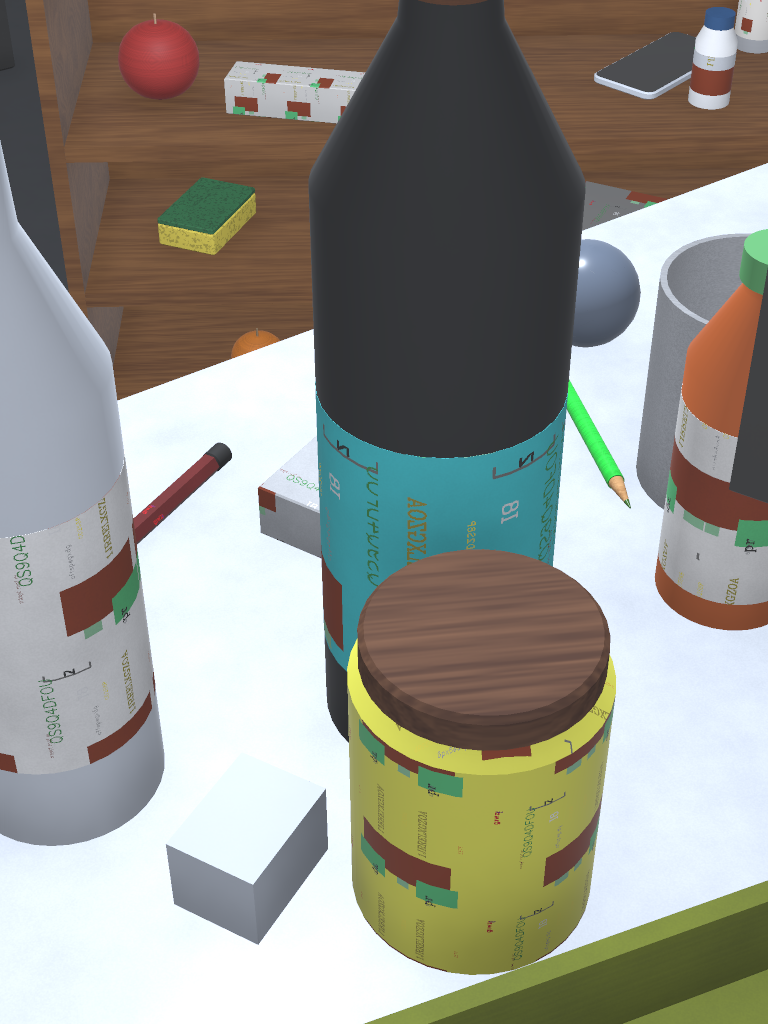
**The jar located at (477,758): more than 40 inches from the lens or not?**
No

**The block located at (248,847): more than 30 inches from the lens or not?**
No

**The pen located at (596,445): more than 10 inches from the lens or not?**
Yes

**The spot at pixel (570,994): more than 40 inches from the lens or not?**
No

